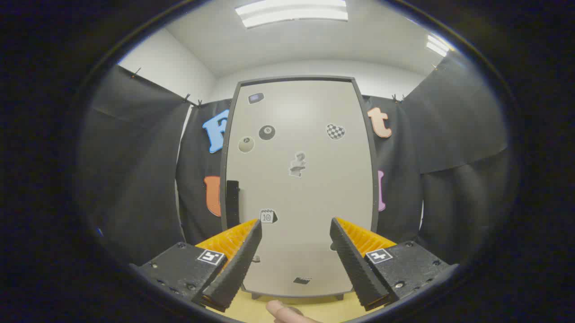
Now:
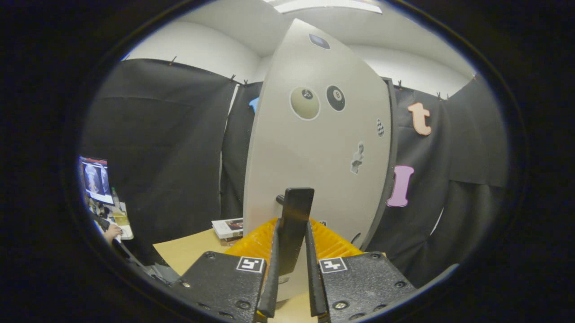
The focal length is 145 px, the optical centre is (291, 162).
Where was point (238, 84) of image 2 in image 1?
[192, 105]
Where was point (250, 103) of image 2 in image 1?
[204, 125]
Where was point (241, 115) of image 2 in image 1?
[194, 138]
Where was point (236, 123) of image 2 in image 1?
[189, 147]
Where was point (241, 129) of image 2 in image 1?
[197, 151]
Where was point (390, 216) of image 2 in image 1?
hidden
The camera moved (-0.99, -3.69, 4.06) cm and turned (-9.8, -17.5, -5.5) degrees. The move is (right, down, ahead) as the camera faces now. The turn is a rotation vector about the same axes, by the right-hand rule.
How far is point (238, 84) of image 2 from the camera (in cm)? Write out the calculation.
In image 1: (192, 105)
Lens distortion: too large to triangulate
Depth by eye ≈ 119.3 cm
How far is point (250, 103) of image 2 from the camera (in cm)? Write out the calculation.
In image 1: (204, 125)
Lens distortion: too large to triangulate
Depth by eye ≈ 114.7 cm
